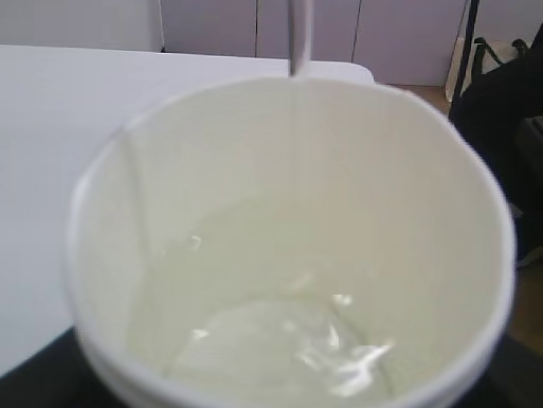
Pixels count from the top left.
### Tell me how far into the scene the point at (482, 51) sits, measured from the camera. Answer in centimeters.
Approximately 153.1 centimetres

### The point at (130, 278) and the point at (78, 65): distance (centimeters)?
Approximately 45.7 centimetres

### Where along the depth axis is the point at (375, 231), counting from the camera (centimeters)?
Approximately 12.7 centimetres

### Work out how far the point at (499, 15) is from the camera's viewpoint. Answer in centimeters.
Approximately 157.9 centimetres

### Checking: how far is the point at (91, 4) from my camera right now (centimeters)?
Approximately 109.5 centimetres

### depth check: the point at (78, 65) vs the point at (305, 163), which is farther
The point at (78, 65)

